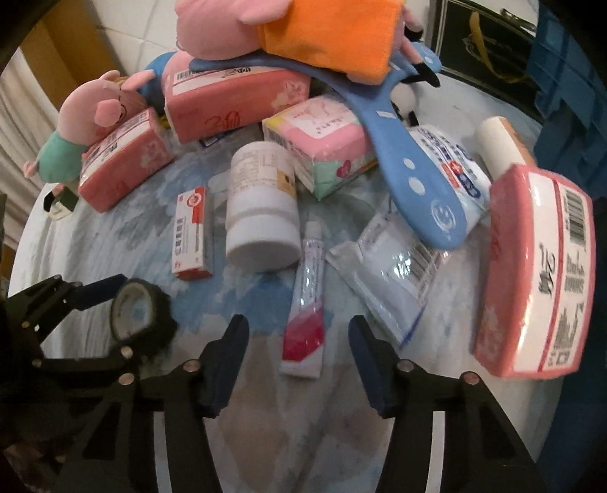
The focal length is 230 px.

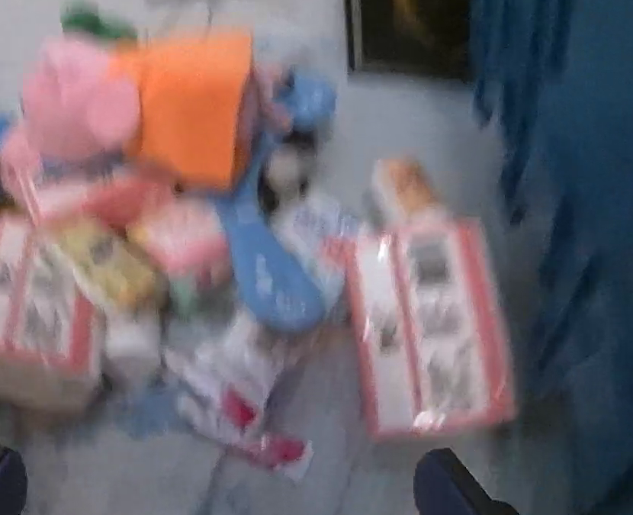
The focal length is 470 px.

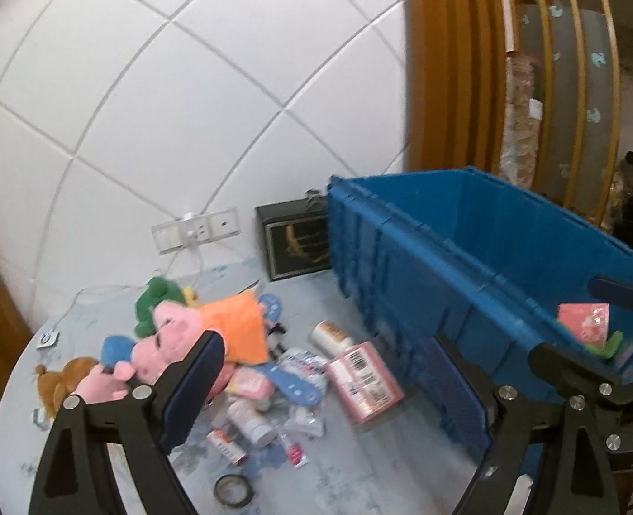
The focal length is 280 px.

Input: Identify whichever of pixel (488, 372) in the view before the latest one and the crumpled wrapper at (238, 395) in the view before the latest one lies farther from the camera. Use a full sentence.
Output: Looking at pixel (488, 372) in the view before the latest one and the crumpled wrapper at (238, 395) in the view before the latest one, the one further back is the crumpled wrapper at (238, 395) in the view before the latest one.
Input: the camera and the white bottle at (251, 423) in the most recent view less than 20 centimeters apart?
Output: no
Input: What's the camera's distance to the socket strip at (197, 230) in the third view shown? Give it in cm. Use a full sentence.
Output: The estimated depth of the socket strip at (197, 230) in the third view shown from the camera is 73.8 centimeters.
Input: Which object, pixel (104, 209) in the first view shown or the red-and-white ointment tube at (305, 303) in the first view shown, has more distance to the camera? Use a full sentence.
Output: Seen from the camera, of pixel (104, 209) in the first view shown and the red-and-white ointment tube at (305, 303) in the first view shown the further one is pixel (104, 209) in the first view shown.
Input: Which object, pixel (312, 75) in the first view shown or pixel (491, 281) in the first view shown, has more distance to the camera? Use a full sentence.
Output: Between pixel (491, 281) in the first view shown and pixel (312, 75) in the first view shown, the one that lies farther from the camera is pixel (312, 75) in the first view shown.
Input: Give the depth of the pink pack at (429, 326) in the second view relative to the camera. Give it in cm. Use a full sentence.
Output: The distance from the camera to the pink pack at (429, 326) in the second view is 24.5 centimeters.
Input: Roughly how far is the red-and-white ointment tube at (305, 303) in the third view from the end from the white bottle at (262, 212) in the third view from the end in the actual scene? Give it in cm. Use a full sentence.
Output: The distance of the red-and-white ointment tube at (305, 303) in the third view from the end from the white bottle at (262, 212) in the third view from the end is about 5.4 centimeters.
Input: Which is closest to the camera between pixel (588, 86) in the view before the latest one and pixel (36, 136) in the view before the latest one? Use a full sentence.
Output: Comparing pixel (588, 86) in the view before the latest one and pixel (36, 136) in the view before the latest one, the smaller distance from the camera belongs to pixel (588, 86) in the view before the latest one.
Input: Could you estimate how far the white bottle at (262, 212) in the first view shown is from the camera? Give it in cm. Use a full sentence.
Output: The white bottle at (262, 212) in the first view shown is at a depth of 11.5 centimeters.
